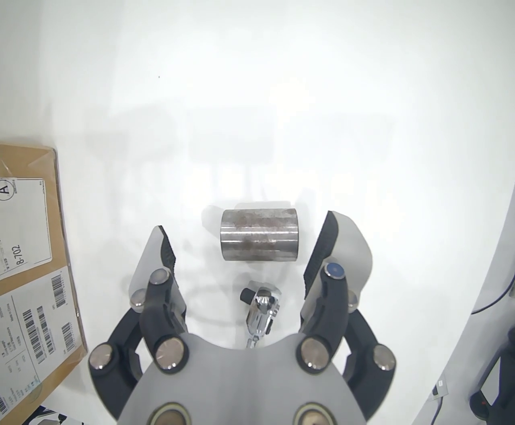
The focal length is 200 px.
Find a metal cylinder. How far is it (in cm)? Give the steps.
Location: (267, 234)
Edges: (220, 234), (298, 234)
Size in the image = 298 - 220 = 78 px
Physical size ~ 5.0 cm
Distance = focal length * physical size / size in the image = 200 * 5.0 / 78 = 12.8 cm
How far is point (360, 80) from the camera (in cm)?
12.8
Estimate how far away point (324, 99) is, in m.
0.133
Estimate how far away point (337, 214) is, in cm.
10.2
